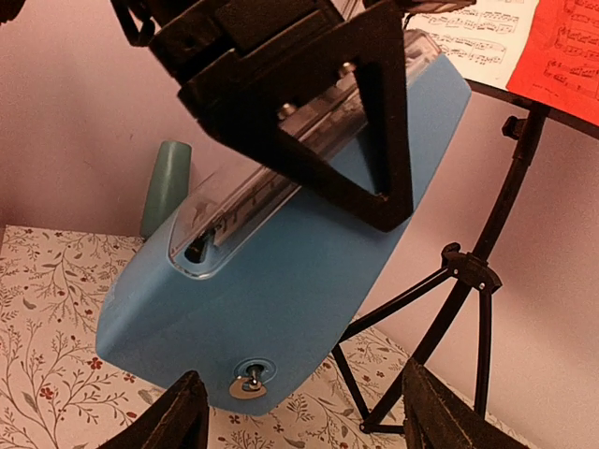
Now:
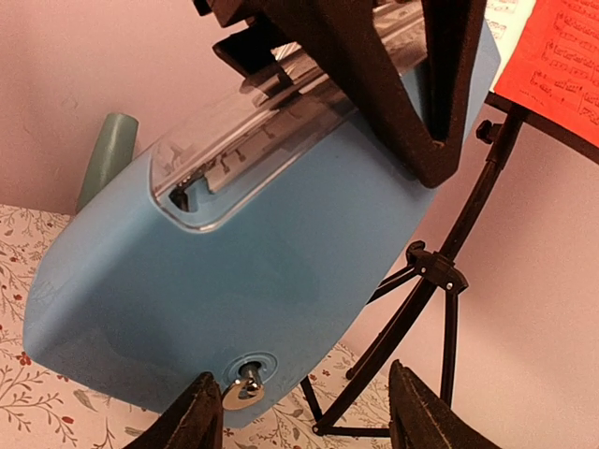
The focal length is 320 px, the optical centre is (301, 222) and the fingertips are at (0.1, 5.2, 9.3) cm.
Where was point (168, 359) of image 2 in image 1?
[194, 364]
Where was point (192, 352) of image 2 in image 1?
[210, 359]
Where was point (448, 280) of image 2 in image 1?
[481, 280]
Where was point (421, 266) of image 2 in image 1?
[454, 267]
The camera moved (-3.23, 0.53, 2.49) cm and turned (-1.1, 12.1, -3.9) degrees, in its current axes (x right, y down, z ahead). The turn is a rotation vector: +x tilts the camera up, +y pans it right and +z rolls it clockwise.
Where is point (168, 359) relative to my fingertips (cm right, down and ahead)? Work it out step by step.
Same point in image 1: (194, 364)
Lens distortion: noticeable, but triangulation still works here
Without the rotation = (194, 364) rotated by (1.1, -12.1, 3.9) degrees = (103, 360)
Shift in x = 103 - 168 = -65 px
Pixels from centre = 103 - 301 = -198 px
Depth = (focal length * move right - pixels from centre * move ahead) / shift = (320 * (-3.23) - (-198) * 2.49) / (-65) = (-1033.6 - (-493.02)) / (-65) = -540.58 / (-65) = 8.3 cm
Right of the camera: about -3.9 cm
Down from the camera: about 4.0 cm
Offset = (right, down, depth) - fingertips = (-3.9, 4.0, 8.3) - (0.1, 5.2, 9.3) = (-4.0, -1.2, -1.0) cm
Is that point where the fingertips would close? maybe
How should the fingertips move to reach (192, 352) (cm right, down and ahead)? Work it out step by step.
Same point in image 1: (210, 359)
Lens distortion: noticeable, but triangulation still works here
Without the rotation = (210, 359) rotated by (1.1, -12.1, 3.9) degrees = (122, 355)
Shift in x = 122 - 192 = -70 px
Pixels from centre = 122 - 301 = -179 px
Depth = (focal length * move right - pixels from centre * move ahead) / shift = (320 * (-3.23) - (-179) * 2.49) / (-70) = (-1033.6 - (-445.71)) / (-70) = -587.89 / (-70) = 8.4 cm
Right of the camera: about -3.1 cm
Down from the camera: about 3.7 cm
Offset = (right, down, depth) - fingertips = (-3.1, 3.7, 8.4) - (0.1, 5.2, 9.3) = (-3.2, -1.5, -0.9) cm
Is that point where the fingertips would close? no
